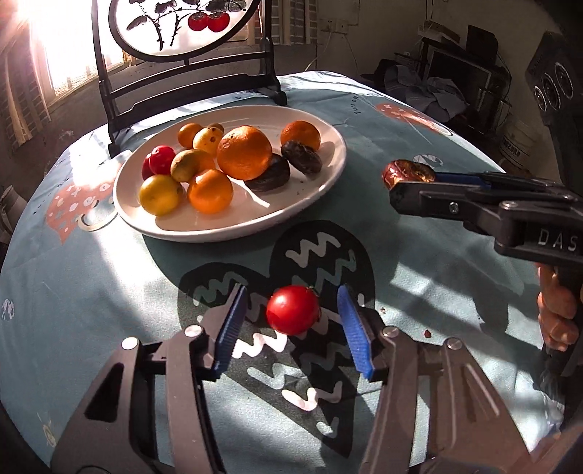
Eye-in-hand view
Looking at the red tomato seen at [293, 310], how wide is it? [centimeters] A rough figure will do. It measures about 3 cm.
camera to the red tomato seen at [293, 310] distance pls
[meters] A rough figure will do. Estimated at 0.11 m.
